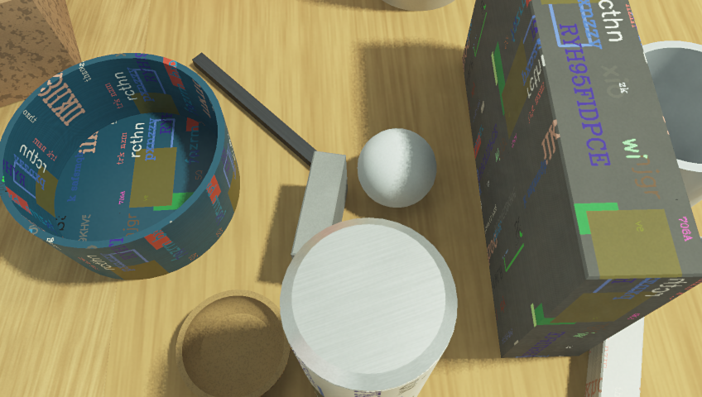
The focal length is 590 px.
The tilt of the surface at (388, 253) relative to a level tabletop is 0 degrees.
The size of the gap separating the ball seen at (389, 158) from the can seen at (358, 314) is 0.058 metres.
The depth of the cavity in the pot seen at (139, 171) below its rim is 0.048 metres.
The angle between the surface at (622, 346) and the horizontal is 0 degrees.
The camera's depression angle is 64 degrees.
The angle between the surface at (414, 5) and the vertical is 9 degrees.
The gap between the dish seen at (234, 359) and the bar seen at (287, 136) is 0.081 metres.
